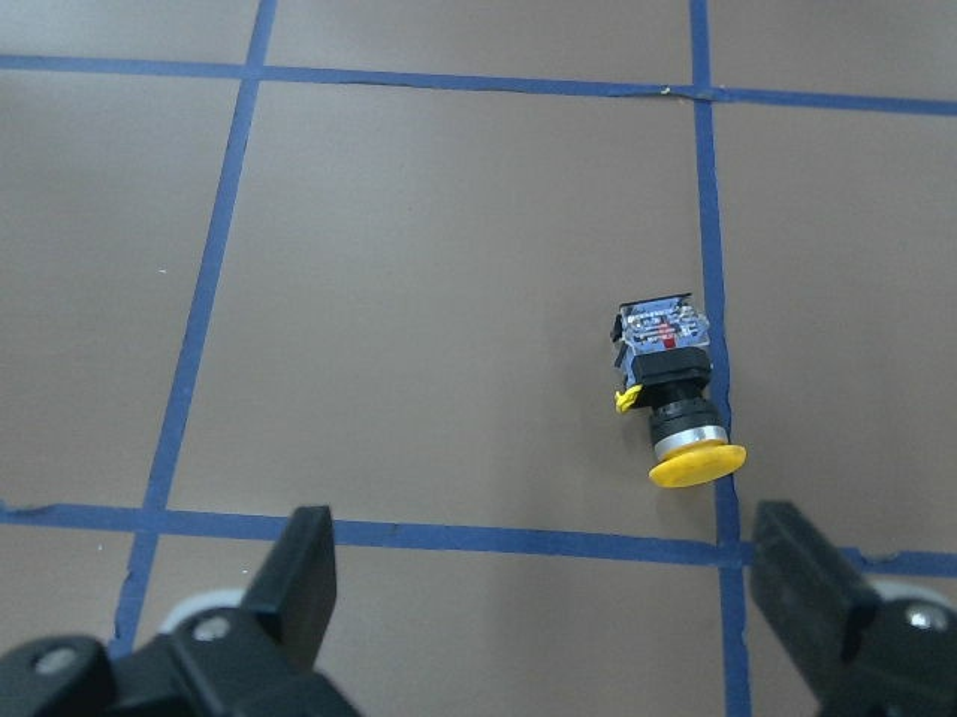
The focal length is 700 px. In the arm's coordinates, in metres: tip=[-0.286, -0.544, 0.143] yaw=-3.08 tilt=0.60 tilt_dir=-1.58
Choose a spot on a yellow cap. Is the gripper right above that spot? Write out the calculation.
Yellow cap: pixel (703, 462)
Going straight down, the gripper lands at: (513, 577)
Error right in the picture ~ 0.072 m
Error up in the picture ~ 0.039 m
Picture right, in the arm's axes = (cos(yaw), sin(yaw)) = (cos(-3.08), sin(-3.08)) = (-0.998, -0.062)
Picture up, in the arm's axes = (-sin(yaw), cos(yaw)) = (0.062, -0.998)
Move = error right * picture right + error up * picture up = 0.072 * (-0.998, -0.062) + 0.039 * (0.062, -0.998) = (-0.069, -0.043) m
New position = tip + move = (-0.286, -0.544) + (-0.069, -0.043) = (-0.355, -0.587) m
Distance to move = sqrt((-0.069)**2 + (-0.043)**2) = 0.081 m
Lined up (within 0.02 m)? 0.081 >= 0.02, so no
